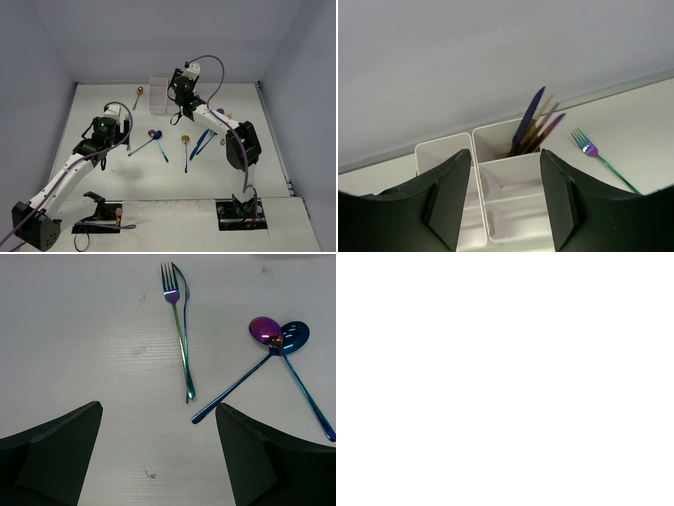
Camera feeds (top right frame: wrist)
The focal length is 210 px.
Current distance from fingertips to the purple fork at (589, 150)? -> 27.7 centimeters
